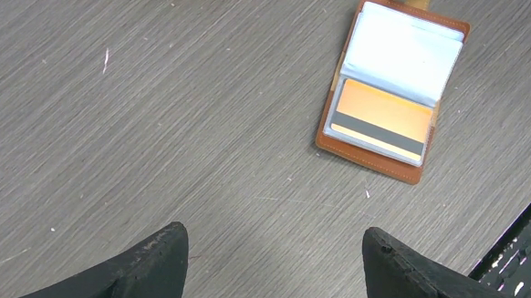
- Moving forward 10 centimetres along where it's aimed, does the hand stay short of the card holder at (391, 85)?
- yes
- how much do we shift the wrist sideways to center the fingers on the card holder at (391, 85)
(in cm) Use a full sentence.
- The side-to-side move that centers the gripper on the card holder at (391, 85) is 10.5 centimetres right.
